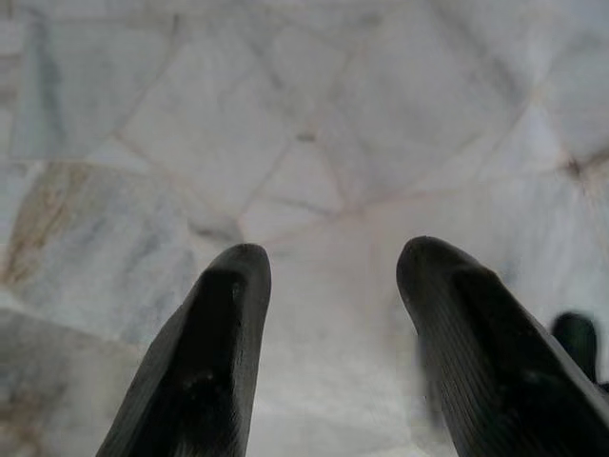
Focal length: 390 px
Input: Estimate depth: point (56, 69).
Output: 87.0cm
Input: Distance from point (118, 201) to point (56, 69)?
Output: 36.0cm
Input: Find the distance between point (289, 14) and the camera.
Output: 81.8cm
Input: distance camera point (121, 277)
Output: 75.3cm
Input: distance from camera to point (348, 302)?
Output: 67.7cm
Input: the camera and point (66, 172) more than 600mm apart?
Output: Yes
